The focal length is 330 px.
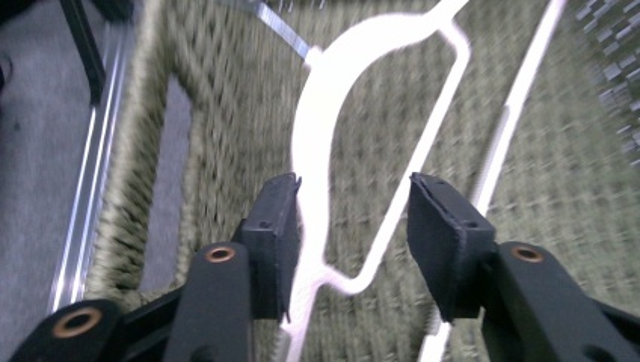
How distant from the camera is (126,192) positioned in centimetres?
8.6

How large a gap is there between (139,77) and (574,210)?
0.231 m

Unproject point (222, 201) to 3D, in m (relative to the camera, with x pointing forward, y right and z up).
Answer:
(0.173, -0.052, -0.011)

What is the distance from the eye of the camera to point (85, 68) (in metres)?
0.920

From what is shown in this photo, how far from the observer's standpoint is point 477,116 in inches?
8.61

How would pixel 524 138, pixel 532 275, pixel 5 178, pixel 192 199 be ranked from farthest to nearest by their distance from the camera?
1. pixel 5 178
2. pixel 524 138
3. pixel 192 199
4. pixel 532 275

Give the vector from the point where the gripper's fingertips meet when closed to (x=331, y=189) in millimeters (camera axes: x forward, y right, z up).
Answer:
(91, -3, 2)

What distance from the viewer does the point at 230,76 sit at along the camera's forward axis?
0.201 meters

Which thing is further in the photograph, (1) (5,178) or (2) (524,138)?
(1) (5,178)

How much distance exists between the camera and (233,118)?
20.2 cm

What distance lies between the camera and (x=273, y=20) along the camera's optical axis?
25.5 cm

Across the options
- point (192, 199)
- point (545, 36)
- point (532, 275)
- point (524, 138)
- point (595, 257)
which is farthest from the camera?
point (545, 36)

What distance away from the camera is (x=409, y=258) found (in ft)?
0.616

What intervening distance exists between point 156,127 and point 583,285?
0.731 feet

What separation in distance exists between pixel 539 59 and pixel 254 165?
0.215 meters

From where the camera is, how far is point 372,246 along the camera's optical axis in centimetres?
19.1

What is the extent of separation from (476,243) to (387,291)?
0.119 metres

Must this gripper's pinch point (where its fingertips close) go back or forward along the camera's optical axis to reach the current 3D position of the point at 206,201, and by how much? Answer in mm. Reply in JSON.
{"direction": "forward", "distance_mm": 35}

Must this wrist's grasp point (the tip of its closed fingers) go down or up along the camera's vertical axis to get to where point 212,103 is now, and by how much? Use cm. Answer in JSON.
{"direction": "up", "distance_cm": 4.6}

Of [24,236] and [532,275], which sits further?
[24,236]

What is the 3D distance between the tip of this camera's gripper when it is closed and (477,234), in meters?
0.049

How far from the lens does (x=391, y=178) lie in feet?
0.674

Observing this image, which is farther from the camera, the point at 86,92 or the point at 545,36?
the point at 86,92

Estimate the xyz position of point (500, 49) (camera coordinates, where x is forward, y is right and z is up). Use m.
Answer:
(0.237, 0.131, 0.096)

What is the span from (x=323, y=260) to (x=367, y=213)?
3.8cm

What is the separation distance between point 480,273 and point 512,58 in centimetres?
21.9

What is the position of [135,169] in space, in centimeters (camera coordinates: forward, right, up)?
(9.1, -5.1, 0.3)
